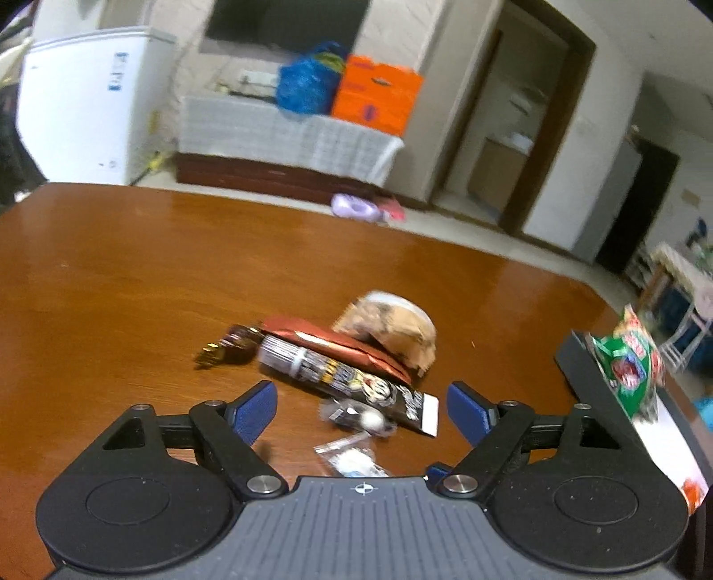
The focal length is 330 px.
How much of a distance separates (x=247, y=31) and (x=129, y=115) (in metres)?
0.91

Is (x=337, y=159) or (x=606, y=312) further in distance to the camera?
(x=337, y=159)

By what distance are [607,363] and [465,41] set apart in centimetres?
235.8

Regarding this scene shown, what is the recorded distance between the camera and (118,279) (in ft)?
0.80

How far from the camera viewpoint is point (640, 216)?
128.90 inches

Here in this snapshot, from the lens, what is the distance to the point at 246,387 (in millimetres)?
209

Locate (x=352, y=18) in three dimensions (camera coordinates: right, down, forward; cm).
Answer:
(-7.6, -177.2, 148.9)

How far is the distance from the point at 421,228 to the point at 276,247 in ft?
5.98

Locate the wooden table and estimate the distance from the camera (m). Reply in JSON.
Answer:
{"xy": [111, 268], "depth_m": 0.251}

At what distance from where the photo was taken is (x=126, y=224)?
0.32 meters

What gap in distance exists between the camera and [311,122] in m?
1.55

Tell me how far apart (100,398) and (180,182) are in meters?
1.86

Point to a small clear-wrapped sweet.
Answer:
(356, 413)

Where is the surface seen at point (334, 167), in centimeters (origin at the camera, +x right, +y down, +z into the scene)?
(-16.5, -76.9, 173.9)

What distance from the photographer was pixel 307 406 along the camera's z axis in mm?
213

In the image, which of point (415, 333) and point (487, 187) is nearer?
point (415, 333)

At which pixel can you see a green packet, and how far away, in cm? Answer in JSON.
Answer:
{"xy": [628, 362], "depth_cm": 26.1}

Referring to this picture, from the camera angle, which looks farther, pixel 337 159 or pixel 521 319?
pixel 337 159

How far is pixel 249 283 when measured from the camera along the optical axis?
302mm

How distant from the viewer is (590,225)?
289.8 centimetres
